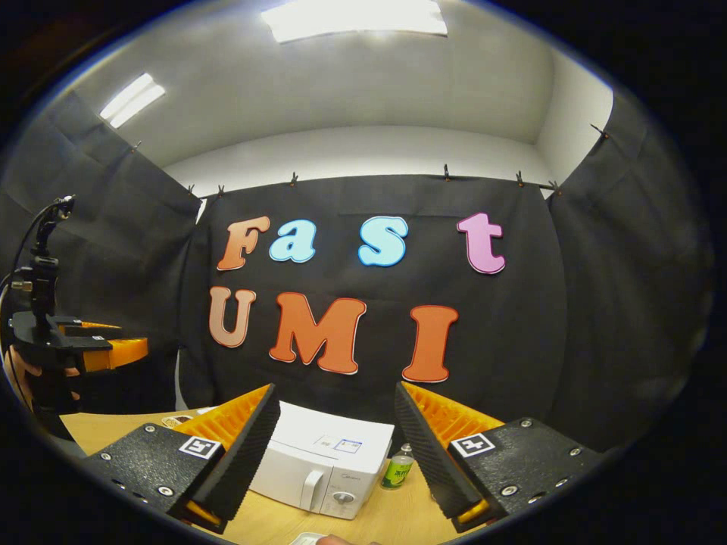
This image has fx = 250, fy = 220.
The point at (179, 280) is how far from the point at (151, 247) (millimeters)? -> 288 mm.
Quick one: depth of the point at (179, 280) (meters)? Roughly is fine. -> 1.09 m.
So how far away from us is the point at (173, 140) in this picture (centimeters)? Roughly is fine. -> 194 cm.
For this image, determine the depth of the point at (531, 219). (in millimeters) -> 801 mm.
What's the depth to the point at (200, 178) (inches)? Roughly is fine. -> 86 in.
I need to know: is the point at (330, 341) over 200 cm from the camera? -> No.
